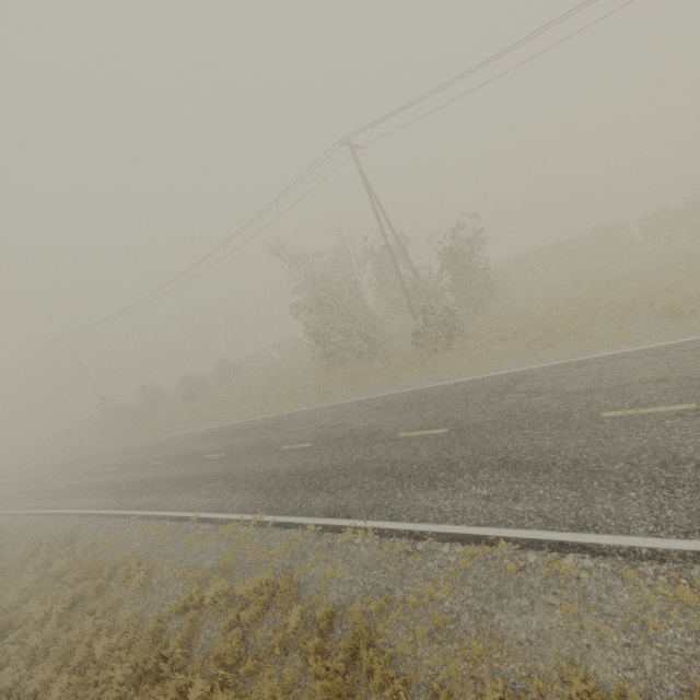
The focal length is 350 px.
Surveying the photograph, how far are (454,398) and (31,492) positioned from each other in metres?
35.0

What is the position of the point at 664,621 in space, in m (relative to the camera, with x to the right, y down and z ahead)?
(4.48, 3.87, 4.98)

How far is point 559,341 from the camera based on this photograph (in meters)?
14.0

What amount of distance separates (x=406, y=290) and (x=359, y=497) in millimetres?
13903

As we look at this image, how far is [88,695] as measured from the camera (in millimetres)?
8102

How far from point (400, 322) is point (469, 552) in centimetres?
2111

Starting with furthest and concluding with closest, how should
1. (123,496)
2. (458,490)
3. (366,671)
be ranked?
(123,496) → (458,490) → (366,671)

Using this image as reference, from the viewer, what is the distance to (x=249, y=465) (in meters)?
15.2

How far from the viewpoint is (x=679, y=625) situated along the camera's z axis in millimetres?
4902

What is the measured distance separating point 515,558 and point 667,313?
10835 millimetres

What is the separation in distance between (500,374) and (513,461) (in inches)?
201

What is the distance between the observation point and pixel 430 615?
6477 mm

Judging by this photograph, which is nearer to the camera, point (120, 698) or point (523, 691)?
point (523, 691)

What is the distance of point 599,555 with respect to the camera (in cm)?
612

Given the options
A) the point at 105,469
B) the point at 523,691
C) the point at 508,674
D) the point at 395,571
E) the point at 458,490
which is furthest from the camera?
the point at 105,469

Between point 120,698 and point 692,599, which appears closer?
point 692,599

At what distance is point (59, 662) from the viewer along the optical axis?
9.10 m

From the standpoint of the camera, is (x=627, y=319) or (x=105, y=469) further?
(x=105, y=469)

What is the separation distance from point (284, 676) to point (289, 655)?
332 millimetres

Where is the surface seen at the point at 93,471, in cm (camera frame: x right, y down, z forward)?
(-1889, 898, 2578)

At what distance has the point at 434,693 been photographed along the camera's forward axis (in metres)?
5.38

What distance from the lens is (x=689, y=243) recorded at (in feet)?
53.5

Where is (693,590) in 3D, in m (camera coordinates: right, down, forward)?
(5.09, 3.55, 5.18)
